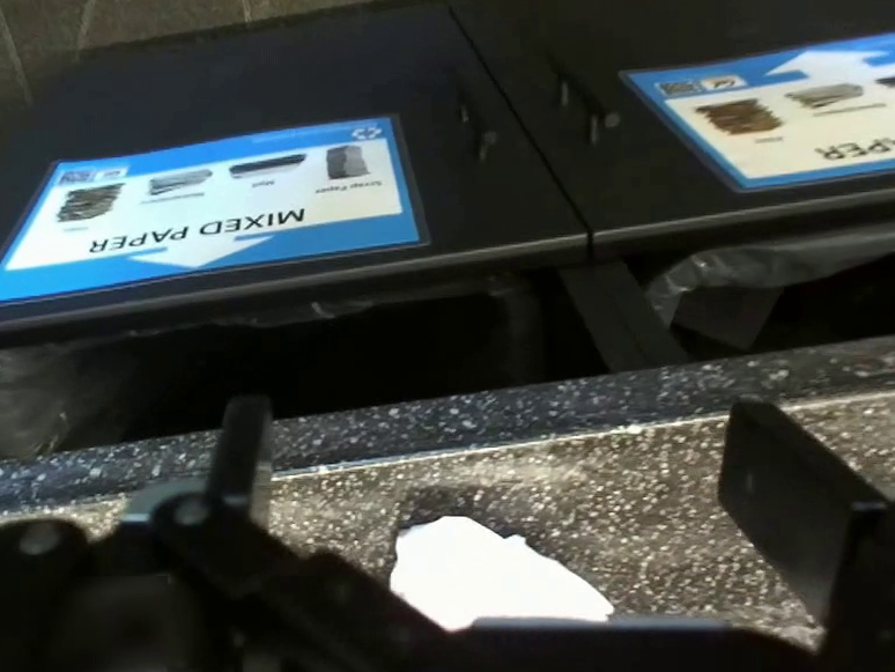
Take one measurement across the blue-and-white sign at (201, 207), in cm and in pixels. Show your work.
Physical span ≈ 28.2 cm
Edge pixels: (14, 235), (407, 177)
Span in pixels = √((407 - 14)² + (235 - 177)²) = 397 px
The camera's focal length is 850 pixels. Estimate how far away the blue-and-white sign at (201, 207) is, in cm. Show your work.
Depth = focal length × physical span / span in pixels = 850 × 28.2 / 397 = 60.4 cm
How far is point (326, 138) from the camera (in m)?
0.671
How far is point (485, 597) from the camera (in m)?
0.349
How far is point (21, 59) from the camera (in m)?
1.094
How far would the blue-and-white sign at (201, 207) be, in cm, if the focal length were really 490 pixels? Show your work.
Depth = focal length × physical span / span in pixels = 490 × 28.2 / 397 = 34.8 cm
